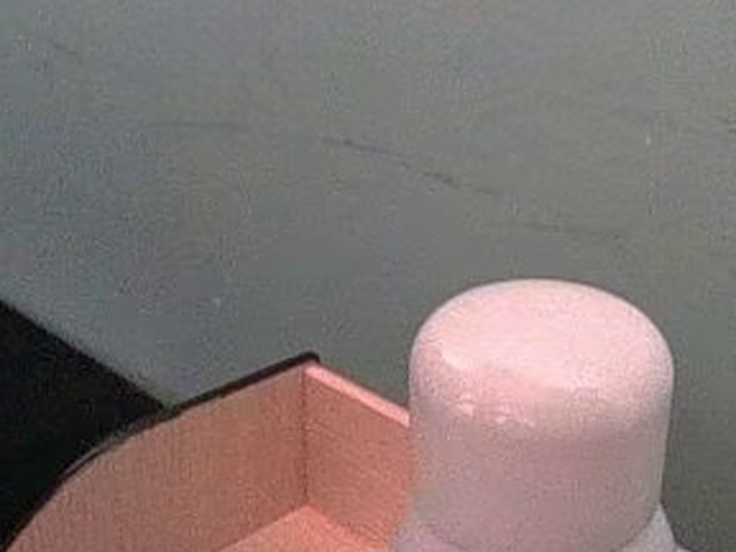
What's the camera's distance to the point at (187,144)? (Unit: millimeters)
Its depth is about 504 millimeters.
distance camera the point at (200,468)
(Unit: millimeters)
314 millimeters, roughly.
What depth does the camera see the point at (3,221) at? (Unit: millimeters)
Approximately 686 millimeters.
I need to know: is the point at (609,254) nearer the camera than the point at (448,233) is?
Yep
